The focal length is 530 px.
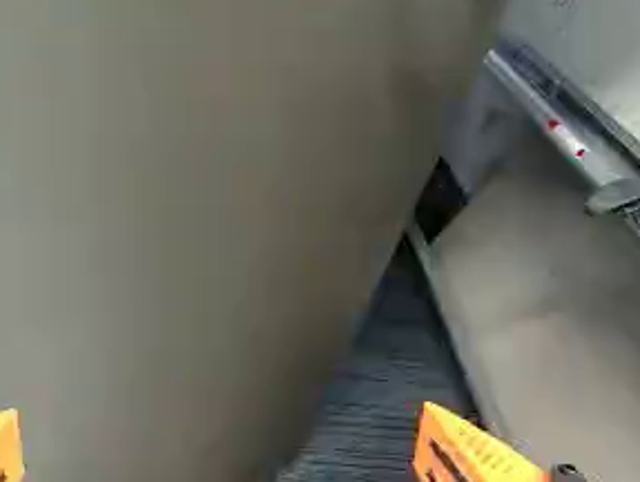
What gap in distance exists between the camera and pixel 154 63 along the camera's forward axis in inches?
14.82

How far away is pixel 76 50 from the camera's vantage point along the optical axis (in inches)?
13.14

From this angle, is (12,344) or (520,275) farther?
(520,275)

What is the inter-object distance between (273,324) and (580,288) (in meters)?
0.81

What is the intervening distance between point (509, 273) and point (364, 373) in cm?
44.6

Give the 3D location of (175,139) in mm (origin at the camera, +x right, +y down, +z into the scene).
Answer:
(-118, -82, 426)

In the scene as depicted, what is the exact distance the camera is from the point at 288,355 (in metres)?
0.79

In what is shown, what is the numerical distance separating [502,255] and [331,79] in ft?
3.70

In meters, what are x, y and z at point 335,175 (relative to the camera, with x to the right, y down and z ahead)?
(0.013, -0.068, 0.590)

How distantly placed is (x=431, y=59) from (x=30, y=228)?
41.5 cm

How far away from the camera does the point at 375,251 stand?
759 mm

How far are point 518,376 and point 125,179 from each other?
3.839 ft

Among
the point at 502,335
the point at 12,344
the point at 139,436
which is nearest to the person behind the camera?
the point at 12,344

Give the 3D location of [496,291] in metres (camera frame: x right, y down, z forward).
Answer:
(0.445, 0.137, 1.496)

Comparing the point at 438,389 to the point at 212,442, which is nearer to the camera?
the point at 212,442

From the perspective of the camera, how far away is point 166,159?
1.412 feet

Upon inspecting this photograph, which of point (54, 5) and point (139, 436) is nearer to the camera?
point (54, 5)

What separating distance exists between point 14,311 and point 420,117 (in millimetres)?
464

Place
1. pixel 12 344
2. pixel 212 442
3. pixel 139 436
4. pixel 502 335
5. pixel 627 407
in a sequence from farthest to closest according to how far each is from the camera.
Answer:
pixel 502 335 > pixel 627 407 > pixel 212 442 > pixel 139 436 > pixel 12 344

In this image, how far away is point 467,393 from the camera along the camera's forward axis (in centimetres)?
144.1

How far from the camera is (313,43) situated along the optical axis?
462mm

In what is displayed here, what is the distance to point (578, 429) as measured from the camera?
1149 mm

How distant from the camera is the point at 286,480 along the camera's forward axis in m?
1.09
